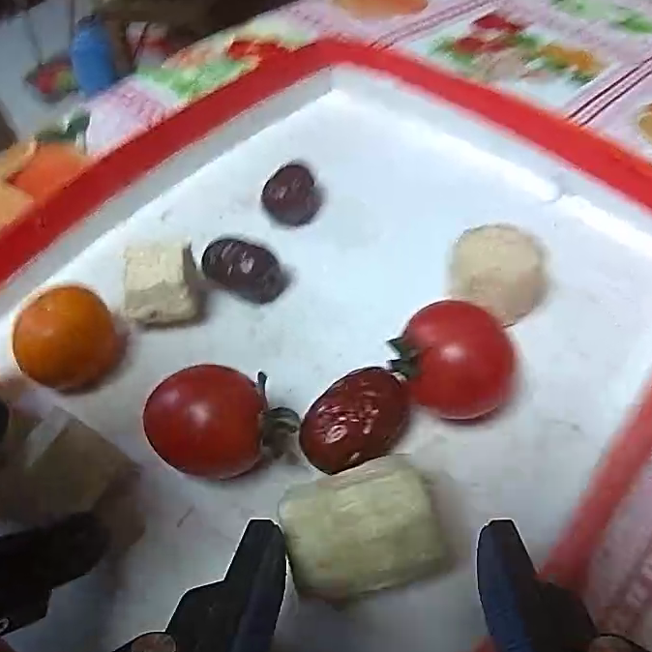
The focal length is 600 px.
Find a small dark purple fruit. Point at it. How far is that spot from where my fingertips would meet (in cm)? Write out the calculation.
Where the fingertips would meet: pixel (378, 546), depth ~ 12.9 cm
Small dark purple fruit: pixel (246, 268), depth ~ 18.0 cm
Forward = object depth - fingertip depth = 18.0 - 12.9 = 5.1 cm
Right of the fingertips ~ -4.0 cm
Down from the fingertips ~ -7.2 cm
Total distance = sqrt(forward**2 + right**2 + down**2) = sqrt(5.1**2 + (-4.0)**2 + (-7.2)**2) = 9.7 cm
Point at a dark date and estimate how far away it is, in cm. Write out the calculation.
Location: (359, 416)
Edges: (300, 441), (408, 396)
Size in pixels = sqrt((408 - 300)**2 + (441 - 396)**2) = 117 px
Real size ~ 3.0 cm
Depth = focal length * real size / size in pixels = 600 * 3.0 / 117 = 15.4 cm
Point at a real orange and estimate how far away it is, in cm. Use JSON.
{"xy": [69, 342], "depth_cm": 15.7}
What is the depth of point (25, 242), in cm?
18.7
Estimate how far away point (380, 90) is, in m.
0.249
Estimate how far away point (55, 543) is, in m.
0.111
